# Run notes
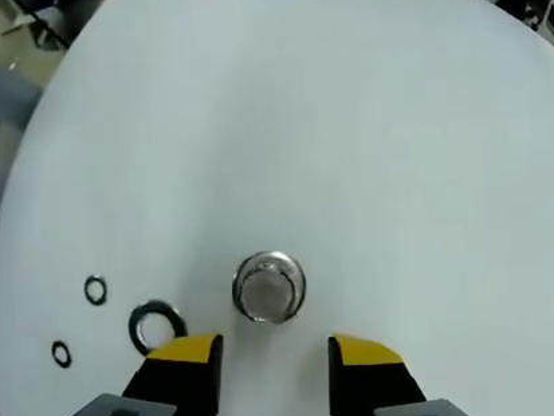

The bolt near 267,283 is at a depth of 14.5 centimetres.
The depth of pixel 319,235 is 15.3 centimetres.
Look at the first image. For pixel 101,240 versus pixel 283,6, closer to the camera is pixel 101,240.
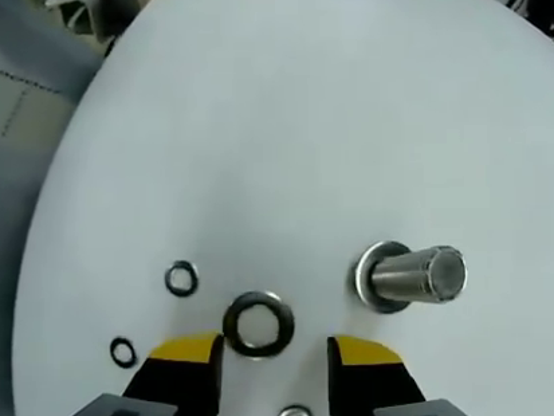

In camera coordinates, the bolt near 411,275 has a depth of 8.7 centimetres.
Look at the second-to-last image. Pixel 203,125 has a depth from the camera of 16.8 centimetres.
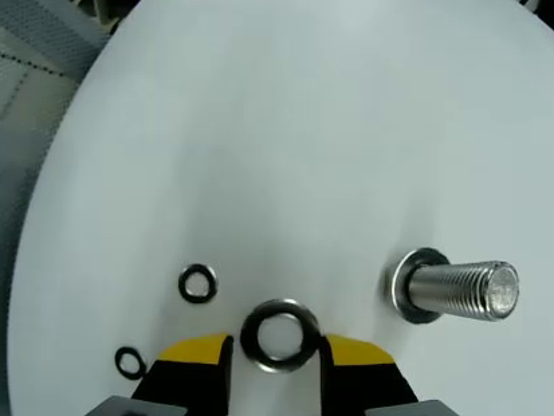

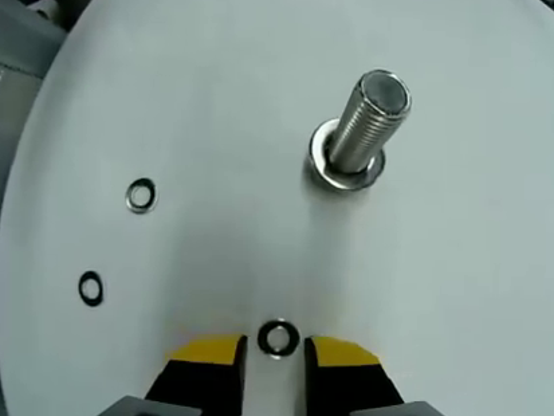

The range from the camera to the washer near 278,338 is 12.3 centimetres.
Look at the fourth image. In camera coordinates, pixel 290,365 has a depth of 12.0 centimetres.
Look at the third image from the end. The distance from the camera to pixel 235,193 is 15.1 centimetres.
